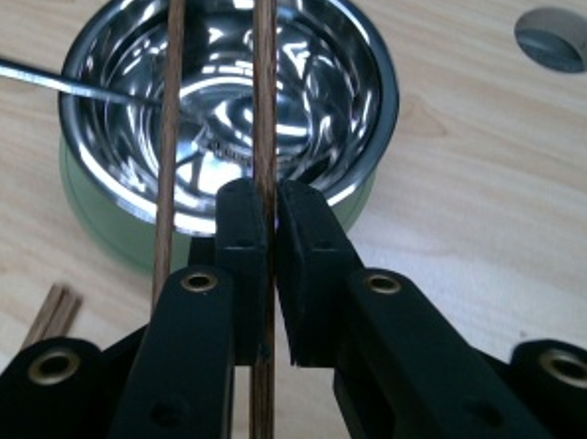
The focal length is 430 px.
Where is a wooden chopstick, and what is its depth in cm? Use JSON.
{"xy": [60, 305], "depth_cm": 19.0}
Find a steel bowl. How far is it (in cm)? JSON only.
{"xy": [336, 84], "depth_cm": 19.8}
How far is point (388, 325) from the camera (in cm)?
6.0
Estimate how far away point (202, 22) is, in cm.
21.3
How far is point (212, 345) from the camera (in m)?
0.057
